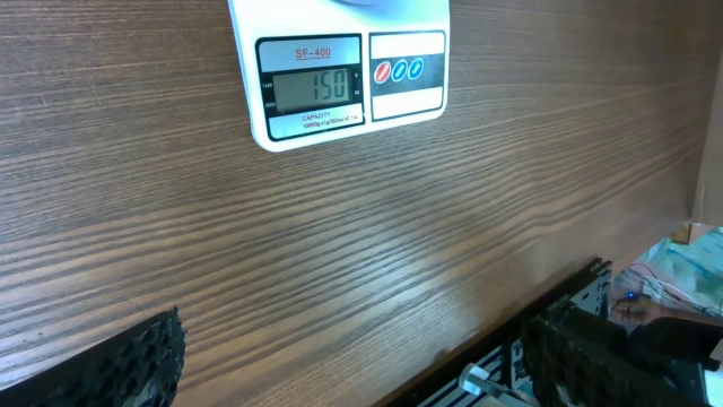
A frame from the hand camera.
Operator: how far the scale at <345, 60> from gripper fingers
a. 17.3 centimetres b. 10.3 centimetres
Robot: a
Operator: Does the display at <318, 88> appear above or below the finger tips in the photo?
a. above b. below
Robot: a
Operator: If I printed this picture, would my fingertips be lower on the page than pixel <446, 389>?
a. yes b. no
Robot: b
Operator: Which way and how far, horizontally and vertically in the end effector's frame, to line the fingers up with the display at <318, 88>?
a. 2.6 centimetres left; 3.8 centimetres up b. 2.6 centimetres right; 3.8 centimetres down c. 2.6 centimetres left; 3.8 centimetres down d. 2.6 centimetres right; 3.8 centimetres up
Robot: a
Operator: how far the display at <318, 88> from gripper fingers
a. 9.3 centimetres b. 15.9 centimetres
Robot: b
